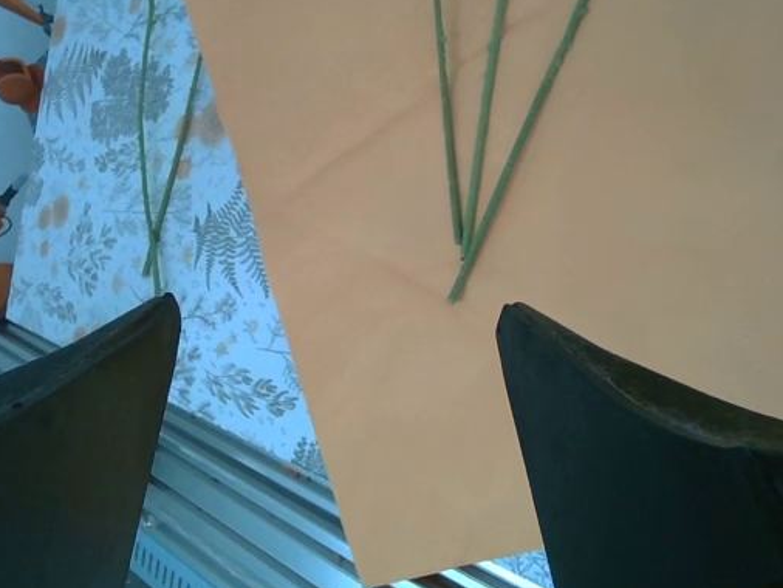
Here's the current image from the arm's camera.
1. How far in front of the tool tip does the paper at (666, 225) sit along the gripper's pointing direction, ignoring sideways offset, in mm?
about 120 mm
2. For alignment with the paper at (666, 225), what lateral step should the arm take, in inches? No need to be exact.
right 6 in
